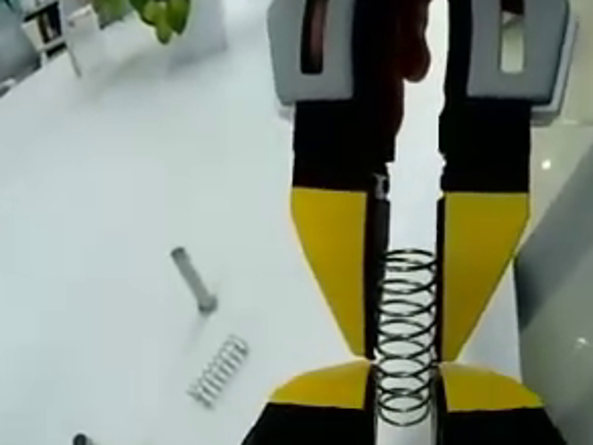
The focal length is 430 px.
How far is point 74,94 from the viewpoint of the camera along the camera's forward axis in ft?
2.601

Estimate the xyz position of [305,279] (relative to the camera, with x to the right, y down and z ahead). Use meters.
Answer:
(0.006, 0.043, 0.324)

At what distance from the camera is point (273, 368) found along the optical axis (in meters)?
0.272

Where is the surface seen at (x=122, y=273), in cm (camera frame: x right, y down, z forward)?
(-16.0, 4.8, 36.8)

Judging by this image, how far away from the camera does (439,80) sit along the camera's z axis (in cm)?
52.6

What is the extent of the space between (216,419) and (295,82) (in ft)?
0.729

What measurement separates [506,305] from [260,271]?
0.185 m

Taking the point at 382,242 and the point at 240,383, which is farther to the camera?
the point at 240,383

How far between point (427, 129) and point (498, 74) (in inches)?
14.66

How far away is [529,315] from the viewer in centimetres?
28.2

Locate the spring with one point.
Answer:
(409, 342)

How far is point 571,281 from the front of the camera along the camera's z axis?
248 mm

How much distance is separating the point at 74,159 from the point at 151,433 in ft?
1.436

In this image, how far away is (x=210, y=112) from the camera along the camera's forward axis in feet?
1.878

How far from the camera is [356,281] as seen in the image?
107mm

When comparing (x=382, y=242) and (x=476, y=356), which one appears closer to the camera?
(x=382, y=242)

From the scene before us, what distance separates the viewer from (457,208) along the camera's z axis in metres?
0.095
